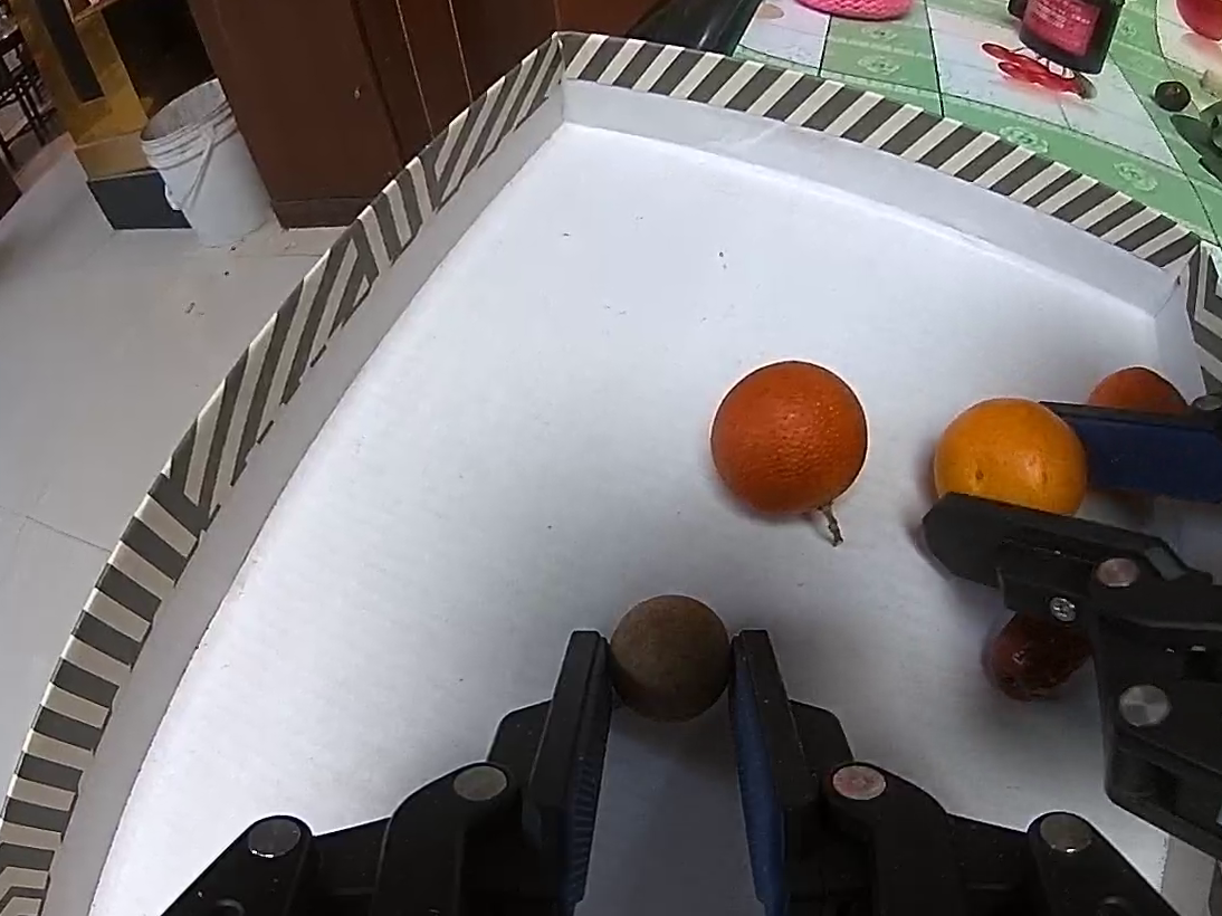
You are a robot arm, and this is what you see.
Cutting the photo along a vertical line between the small brown round fruit near (x=672, y=646) and the red date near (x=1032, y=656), which half, left or right, would the red date end up in? right
A crop window is centered on the red date. To re-center it on the small brown round fruit near (x=672, y=646), which way should it slide, right or left? left
